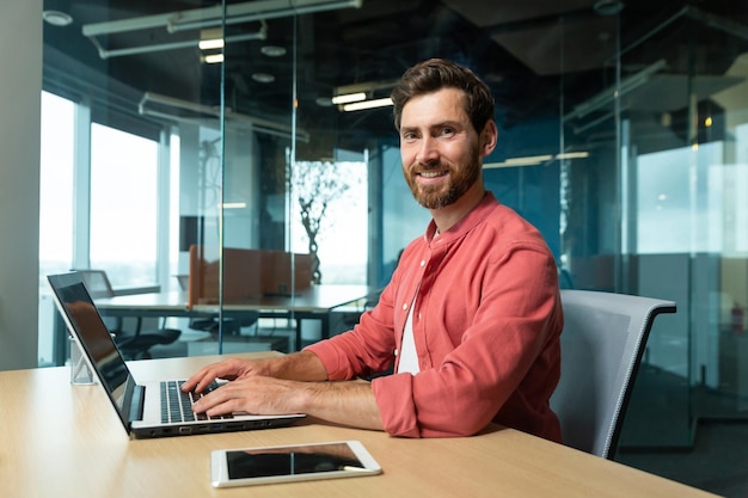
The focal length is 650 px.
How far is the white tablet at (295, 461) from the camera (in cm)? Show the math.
Edge pixels: (210, 470), (372, 457)
Actual span ≈ 19.9 cm
Span in pixels = √((372 - 210)² + (470 - 457)²) = 163 px
Distance from the camera = focal length × actual span / span in pixels = 650 × 19.9 / 163 = 79.4 cm
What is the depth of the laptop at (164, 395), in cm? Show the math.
Edge pixels: (48, 275), (284, 426)
Actual span ≈ 43.5 cm
Span in pixels = √((284 - 48)² + (426 - 275)²) = 280 px
Distance from the camera = focal length × actual span / span in pixels = 650 × 43.5 / 280 = 101.0 cm
